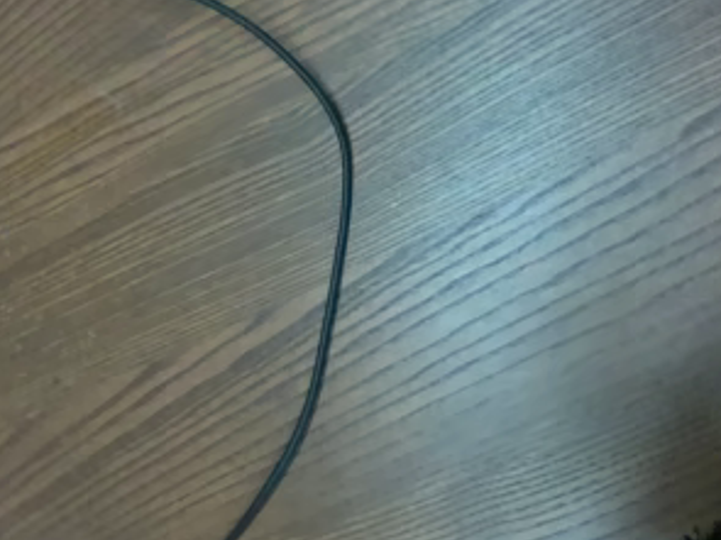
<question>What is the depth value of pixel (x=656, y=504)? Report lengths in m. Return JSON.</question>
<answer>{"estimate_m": 0.377}</answer>
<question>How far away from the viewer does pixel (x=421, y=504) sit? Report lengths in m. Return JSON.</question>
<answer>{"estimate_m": 0.408}</answer>
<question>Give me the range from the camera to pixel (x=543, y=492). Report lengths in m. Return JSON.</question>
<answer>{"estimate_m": 0.391}</answer>
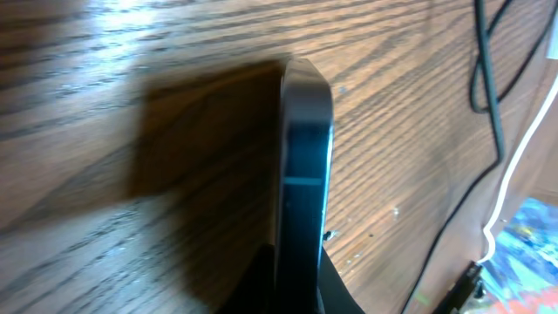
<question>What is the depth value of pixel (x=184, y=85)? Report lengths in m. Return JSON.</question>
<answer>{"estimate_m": 0.087}</answer>
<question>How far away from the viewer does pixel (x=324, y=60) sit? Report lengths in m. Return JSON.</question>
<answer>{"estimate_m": 0.119}</answer>
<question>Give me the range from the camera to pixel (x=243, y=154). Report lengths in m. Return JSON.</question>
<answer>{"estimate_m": 0.110}</answer>
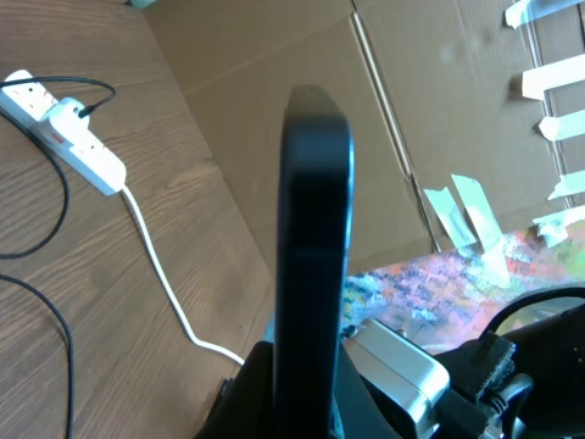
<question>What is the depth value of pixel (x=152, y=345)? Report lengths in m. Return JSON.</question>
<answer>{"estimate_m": 0.611}</answer>
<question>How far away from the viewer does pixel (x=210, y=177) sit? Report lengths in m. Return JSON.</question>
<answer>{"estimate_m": 0.960}</answer>
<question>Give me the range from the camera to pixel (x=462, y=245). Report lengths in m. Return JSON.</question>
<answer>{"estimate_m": 1.001}</answer>
